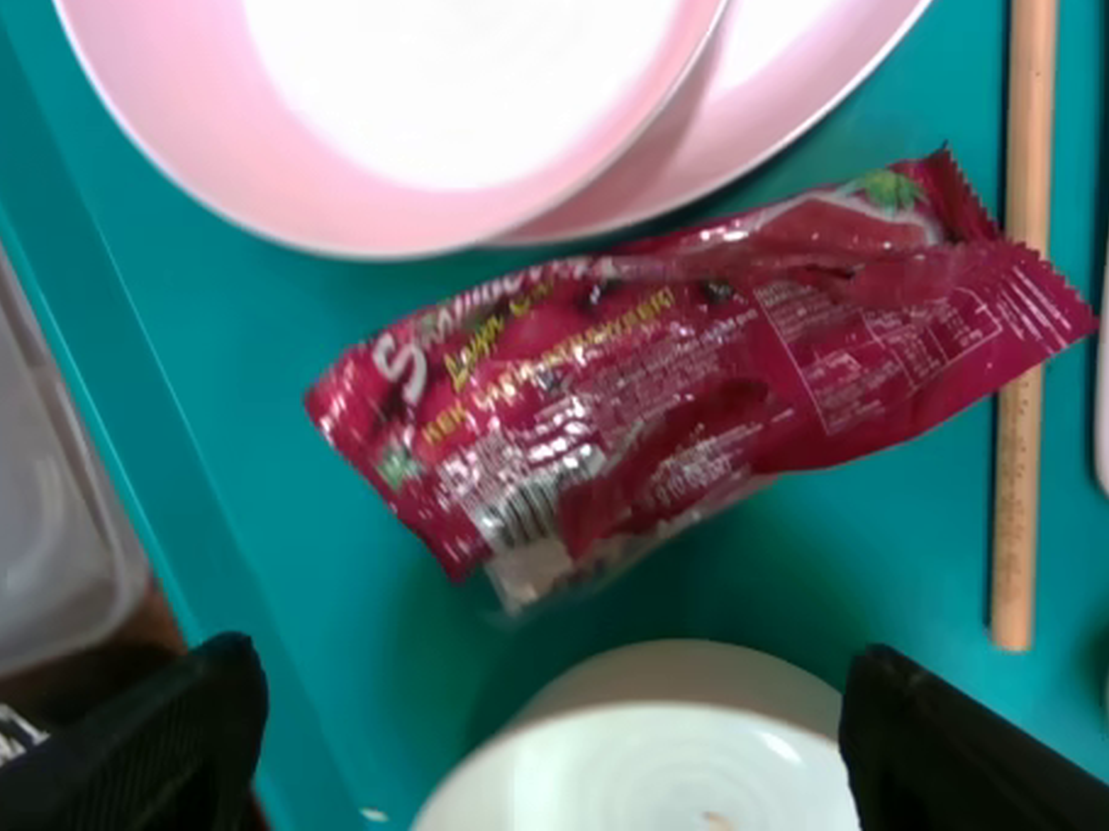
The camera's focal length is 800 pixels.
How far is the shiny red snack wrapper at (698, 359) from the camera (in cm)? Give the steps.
Real size ≈ 12.4 cm
Endpoints: (386, 497), (995, 229)
Apparent size = √((995 - 386)² + (497 - 229)²) = 665 px
Depth = focal length × real size / apparent size = 800 × 12.4 / 665 = 14.9 cm
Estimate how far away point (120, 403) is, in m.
0.19
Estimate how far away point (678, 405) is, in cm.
15.9
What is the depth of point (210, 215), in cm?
18.9
